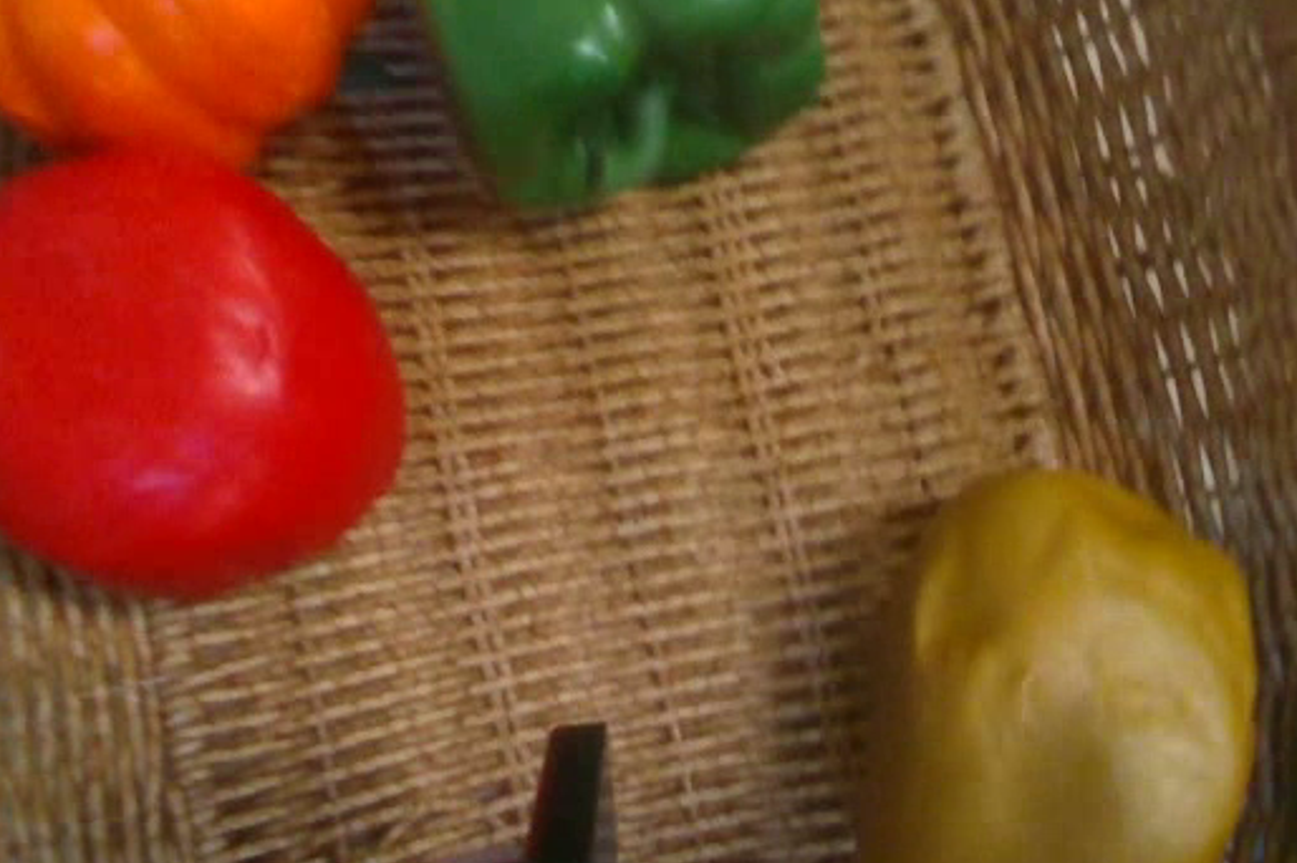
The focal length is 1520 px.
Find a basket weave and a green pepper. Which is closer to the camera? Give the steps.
Basket weave: pixel (1103, 210), depth ≈ 28.3 cm
Green pepper: pixel (627, 39), depth ≈ 23.7 cm
Compare the depths: 23.7 < 28.3
Answer: green pepper
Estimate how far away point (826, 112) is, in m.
0.30
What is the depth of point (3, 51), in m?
0.24
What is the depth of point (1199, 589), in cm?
24.1
